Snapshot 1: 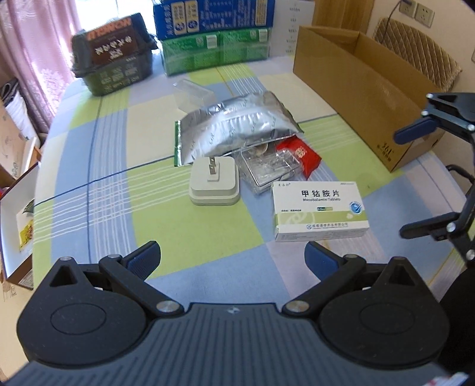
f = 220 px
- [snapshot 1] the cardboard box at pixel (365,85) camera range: 295mm.
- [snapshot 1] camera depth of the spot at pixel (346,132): 367mm.
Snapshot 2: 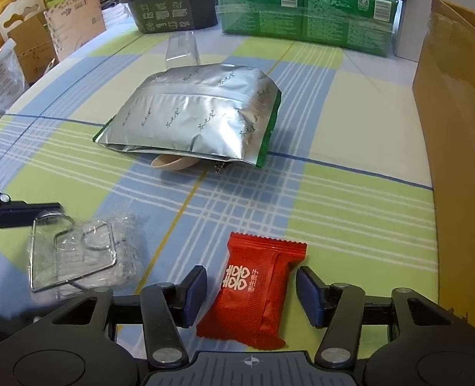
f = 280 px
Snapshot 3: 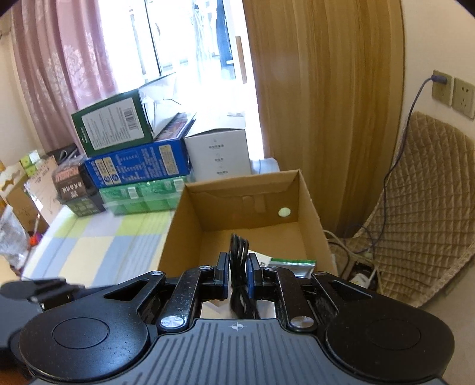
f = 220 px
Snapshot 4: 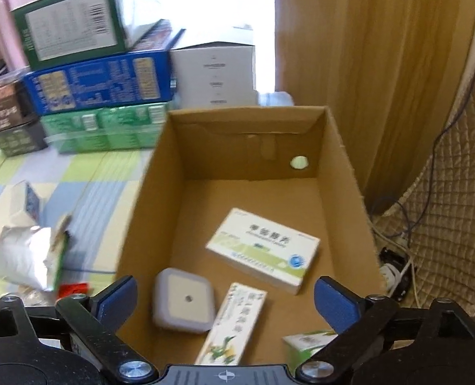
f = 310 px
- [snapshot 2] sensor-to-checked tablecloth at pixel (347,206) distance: 197mm.
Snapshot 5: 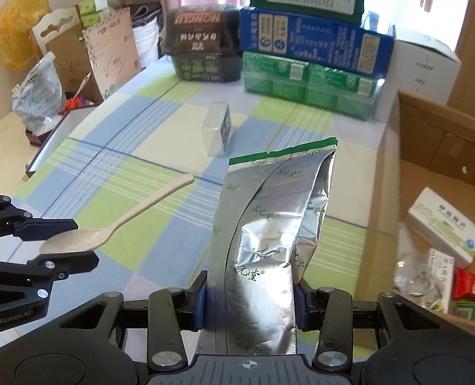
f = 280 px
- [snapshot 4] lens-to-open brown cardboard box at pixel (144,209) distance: 308mm.
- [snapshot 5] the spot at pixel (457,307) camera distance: 249mm.
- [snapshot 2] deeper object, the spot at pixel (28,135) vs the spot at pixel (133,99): The spot at pixel (28,135).
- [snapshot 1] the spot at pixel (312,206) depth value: 252mm.
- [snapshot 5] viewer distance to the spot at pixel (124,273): 331mm.
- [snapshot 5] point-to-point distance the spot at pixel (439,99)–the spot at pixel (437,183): 164mm.
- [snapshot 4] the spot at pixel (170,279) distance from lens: 308mm.
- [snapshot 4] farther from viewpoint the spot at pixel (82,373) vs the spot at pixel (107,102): The spot at pixel (107,102).
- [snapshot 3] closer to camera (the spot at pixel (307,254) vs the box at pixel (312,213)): The box at pixel (312,213).
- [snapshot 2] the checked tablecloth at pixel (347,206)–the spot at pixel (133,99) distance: 205mm.
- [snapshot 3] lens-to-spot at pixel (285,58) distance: 485mm.
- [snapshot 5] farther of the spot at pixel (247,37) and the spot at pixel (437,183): The spot at pixel (247,37).
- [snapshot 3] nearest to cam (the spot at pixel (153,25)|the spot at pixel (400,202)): The spot at pixel (400,202).
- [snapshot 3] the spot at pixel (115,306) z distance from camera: 59mm.
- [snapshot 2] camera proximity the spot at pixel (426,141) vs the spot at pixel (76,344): The spot at pixel (76,344).
